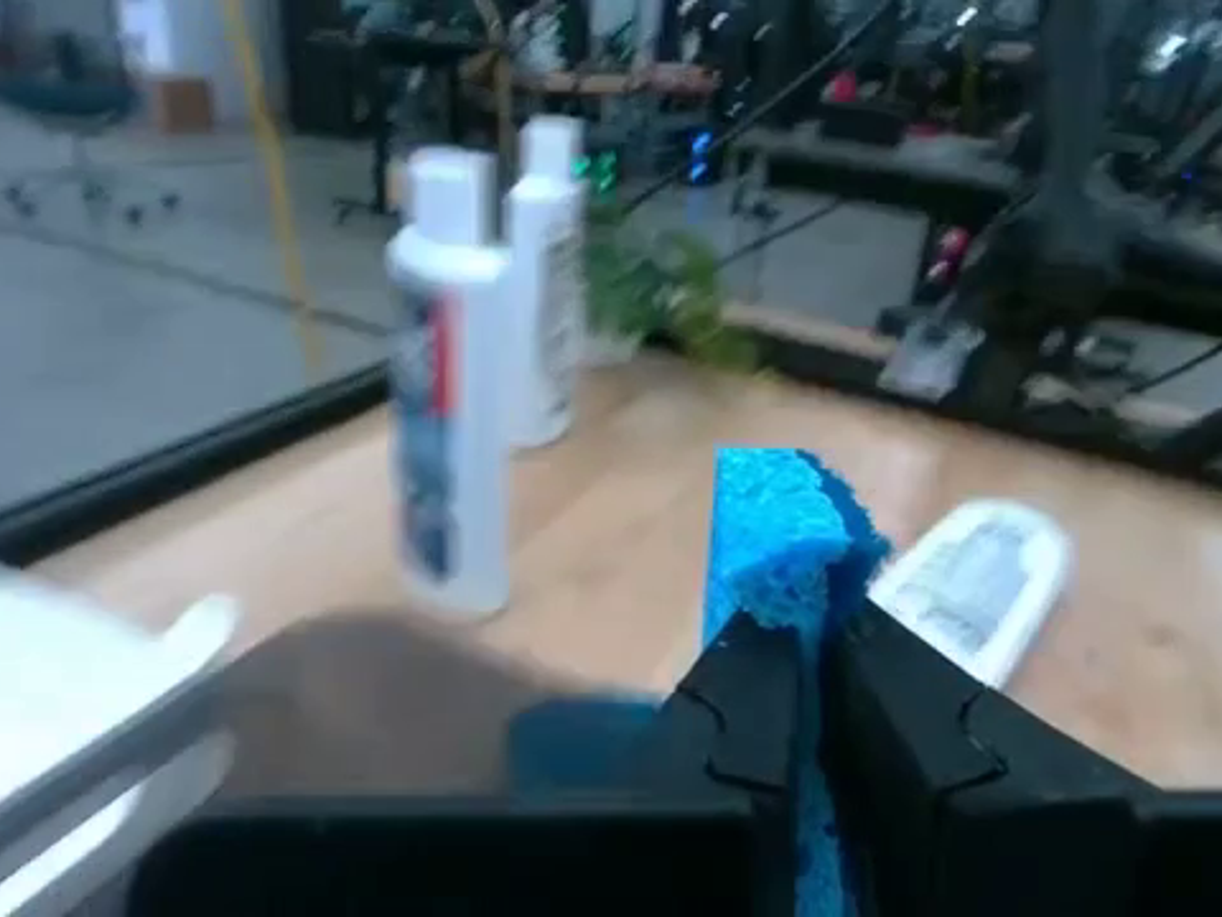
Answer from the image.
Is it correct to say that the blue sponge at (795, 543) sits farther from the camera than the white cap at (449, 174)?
No.
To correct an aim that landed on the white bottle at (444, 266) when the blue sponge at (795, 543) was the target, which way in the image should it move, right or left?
Right.
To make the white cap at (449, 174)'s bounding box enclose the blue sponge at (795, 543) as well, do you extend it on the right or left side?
Right.
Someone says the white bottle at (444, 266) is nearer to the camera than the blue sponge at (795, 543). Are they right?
No.
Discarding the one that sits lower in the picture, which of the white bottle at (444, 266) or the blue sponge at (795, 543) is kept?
The white bottle.
